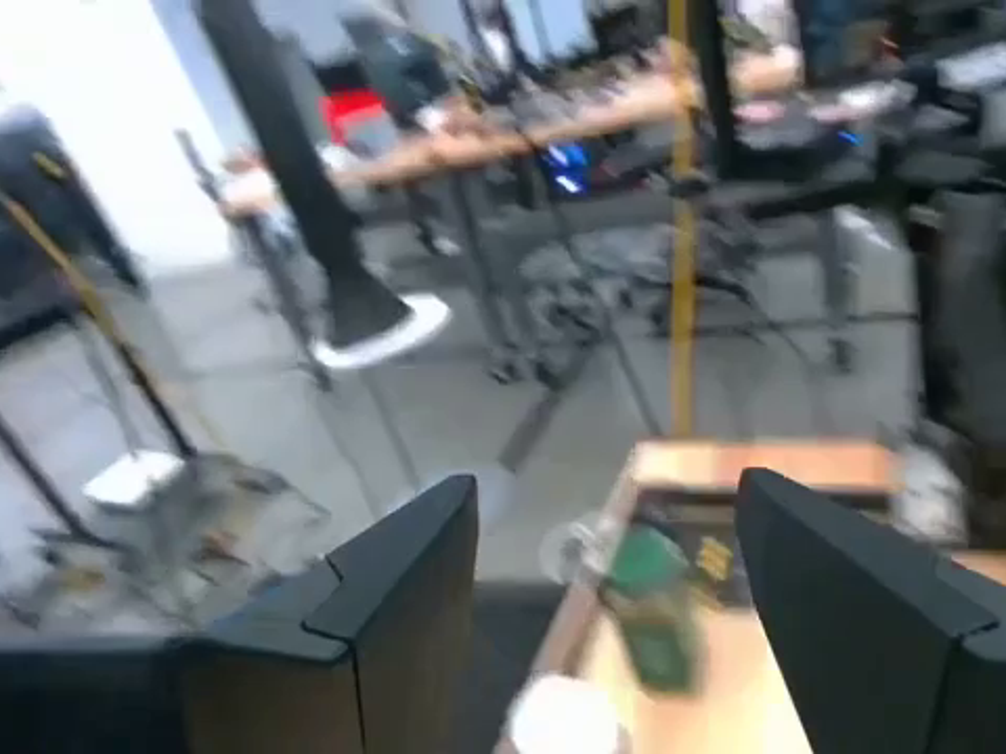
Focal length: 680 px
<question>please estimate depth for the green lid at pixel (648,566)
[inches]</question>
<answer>roughly 15.7 in</answer>
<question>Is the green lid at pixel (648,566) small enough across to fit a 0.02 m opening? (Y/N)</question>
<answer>N</answer>
